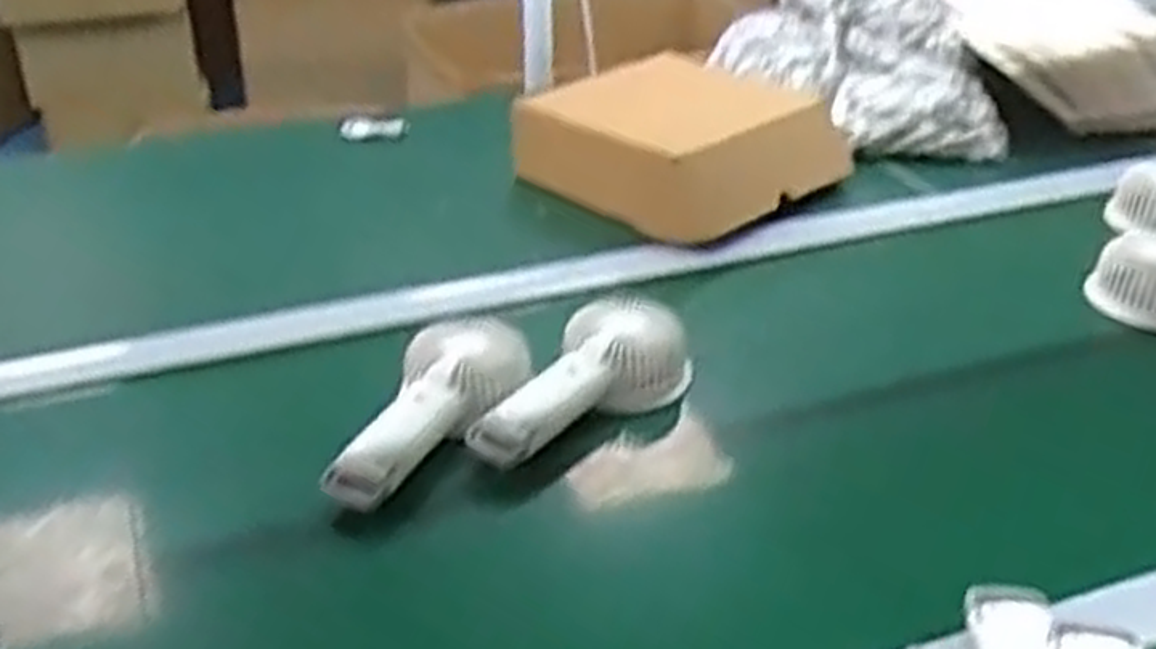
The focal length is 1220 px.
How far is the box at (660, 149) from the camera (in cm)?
109.0
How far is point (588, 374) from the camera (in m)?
0.766
